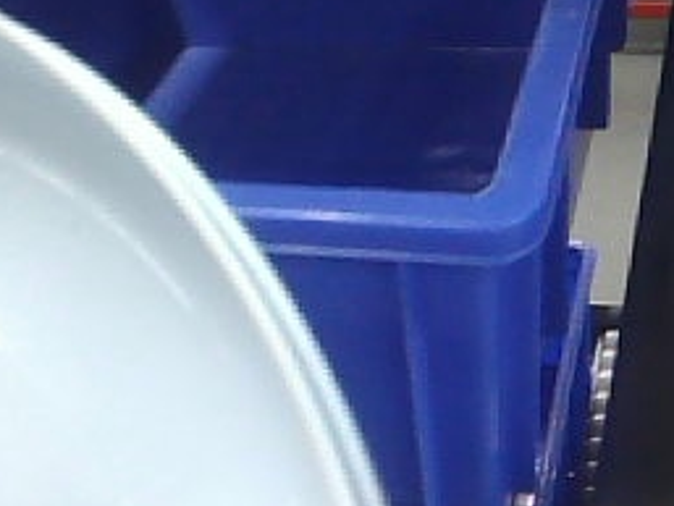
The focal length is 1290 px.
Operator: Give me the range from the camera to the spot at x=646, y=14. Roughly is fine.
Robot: 886 mm.
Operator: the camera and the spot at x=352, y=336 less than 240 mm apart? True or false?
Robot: False.
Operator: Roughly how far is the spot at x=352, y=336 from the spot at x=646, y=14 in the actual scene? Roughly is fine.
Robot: 520 mm.
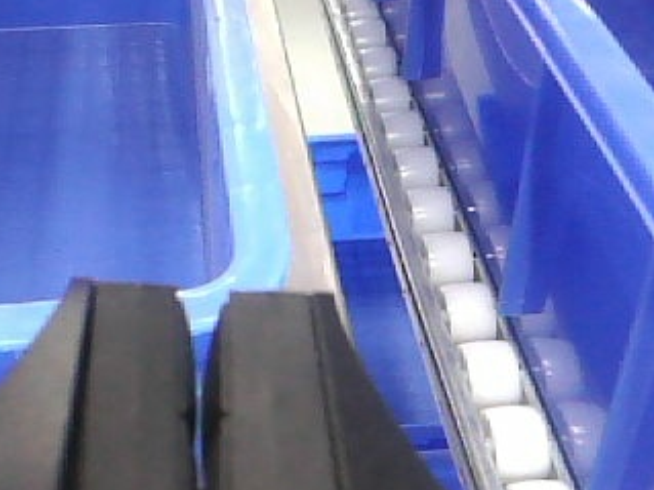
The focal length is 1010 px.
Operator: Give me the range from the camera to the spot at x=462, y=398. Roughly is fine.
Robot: 471 mm.
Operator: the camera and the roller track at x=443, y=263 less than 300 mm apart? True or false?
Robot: False.
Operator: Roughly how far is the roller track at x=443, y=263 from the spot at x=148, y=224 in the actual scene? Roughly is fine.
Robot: 148 mm.
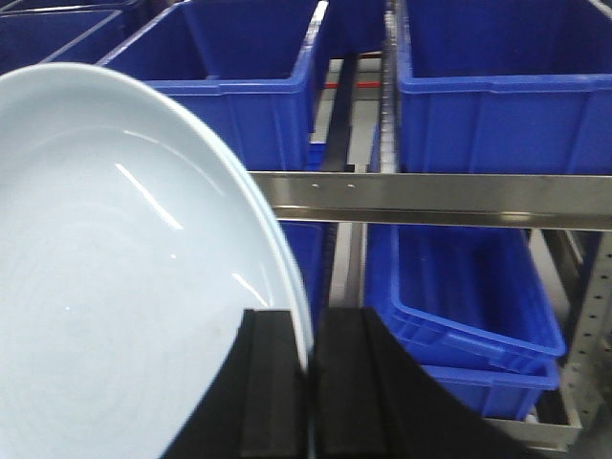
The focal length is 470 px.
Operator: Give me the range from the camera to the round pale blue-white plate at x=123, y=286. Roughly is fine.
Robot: 155 mm.
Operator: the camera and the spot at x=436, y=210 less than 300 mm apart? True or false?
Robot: False.
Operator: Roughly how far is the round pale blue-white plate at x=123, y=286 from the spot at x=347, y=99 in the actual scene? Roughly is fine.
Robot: 995 mm.
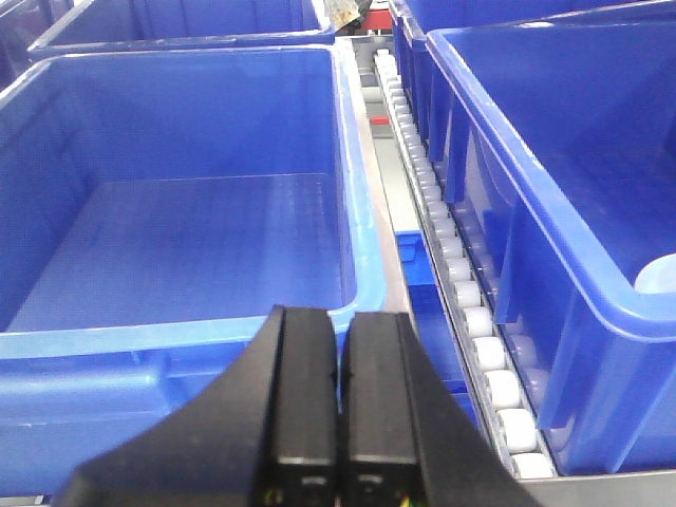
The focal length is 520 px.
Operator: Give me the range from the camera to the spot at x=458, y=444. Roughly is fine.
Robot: 81 mm.
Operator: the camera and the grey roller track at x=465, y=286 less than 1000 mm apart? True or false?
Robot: True.
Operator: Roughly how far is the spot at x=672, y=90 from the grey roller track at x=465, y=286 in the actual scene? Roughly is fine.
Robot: 386 mm.
